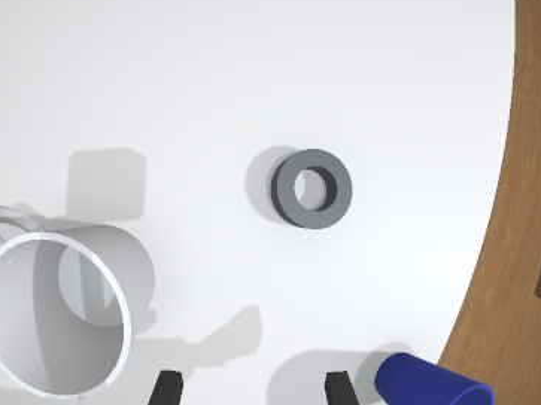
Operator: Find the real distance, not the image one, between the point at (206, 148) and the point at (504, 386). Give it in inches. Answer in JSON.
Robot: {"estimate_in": 87.3}
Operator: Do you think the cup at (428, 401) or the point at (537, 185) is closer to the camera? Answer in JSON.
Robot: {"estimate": "cup at (428, 401)"}
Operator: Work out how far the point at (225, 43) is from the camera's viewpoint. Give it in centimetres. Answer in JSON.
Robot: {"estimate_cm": 23.6}
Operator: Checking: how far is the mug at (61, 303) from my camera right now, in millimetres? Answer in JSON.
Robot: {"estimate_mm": 190}
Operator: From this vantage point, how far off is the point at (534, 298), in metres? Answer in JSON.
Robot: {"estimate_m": 1.503}
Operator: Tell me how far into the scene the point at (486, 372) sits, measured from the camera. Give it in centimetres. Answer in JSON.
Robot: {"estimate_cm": 139.0}
